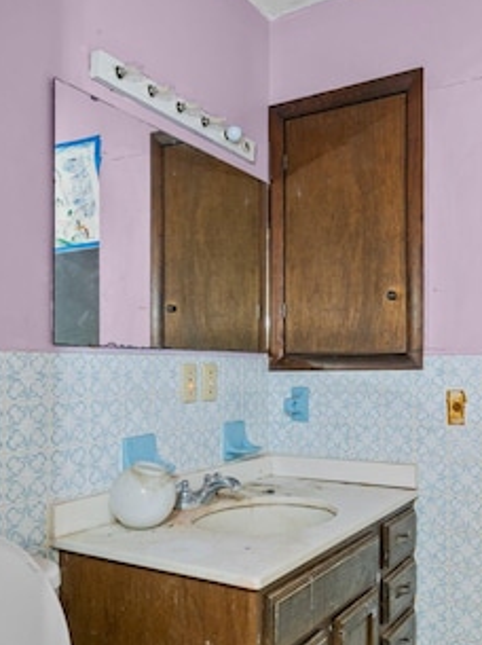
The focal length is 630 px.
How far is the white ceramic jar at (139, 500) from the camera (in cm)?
163.5
